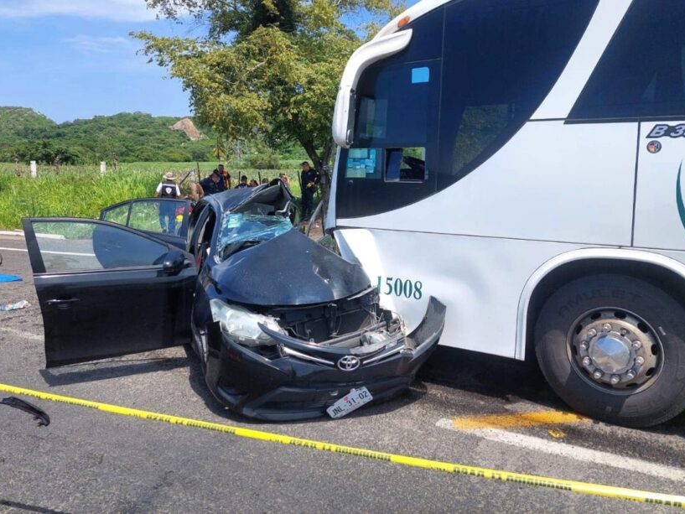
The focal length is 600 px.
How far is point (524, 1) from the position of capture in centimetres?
413

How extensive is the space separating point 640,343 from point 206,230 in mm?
3954

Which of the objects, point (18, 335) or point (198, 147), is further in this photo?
point (198, 147)

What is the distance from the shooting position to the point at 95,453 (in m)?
3.78

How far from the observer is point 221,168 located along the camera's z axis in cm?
1650

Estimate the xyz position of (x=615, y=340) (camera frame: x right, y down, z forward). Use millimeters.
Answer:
(1780, 546, 3860)

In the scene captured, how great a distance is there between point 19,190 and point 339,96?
19489 millimetres

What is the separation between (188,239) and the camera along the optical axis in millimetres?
6450

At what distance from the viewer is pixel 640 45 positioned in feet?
12.2

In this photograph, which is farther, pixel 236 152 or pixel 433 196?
pixel 236 152

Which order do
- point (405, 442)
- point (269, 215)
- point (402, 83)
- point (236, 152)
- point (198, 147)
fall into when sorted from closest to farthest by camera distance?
point (405, 442), point (402, 83), point (269, 215), point (236, 152), point (198, 147)

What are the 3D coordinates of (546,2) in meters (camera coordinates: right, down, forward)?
(1.39, -1.74, 4.04)

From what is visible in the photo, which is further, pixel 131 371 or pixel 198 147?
pixel 198 147

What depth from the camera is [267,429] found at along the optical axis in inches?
160

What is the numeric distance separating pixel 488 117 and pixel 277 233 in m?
2.08

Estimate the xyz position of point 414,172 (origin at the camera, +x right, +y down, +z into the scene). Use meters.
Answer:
(0.56, -0.66, 4.64)

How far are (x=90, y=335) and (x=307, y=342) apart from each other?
1941mm

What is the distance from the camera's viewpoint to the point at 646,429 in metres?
3.99

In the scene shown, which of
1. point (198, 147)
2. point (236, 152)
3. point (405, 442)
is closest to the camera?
point (405, 442)

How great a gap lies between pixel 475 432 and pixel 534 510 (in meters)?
0.94

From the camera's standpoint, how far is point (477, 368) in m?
5.34

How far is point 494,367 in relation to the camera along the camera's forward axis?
5360mm

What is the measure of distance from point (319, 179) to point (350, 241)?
13.0 metres
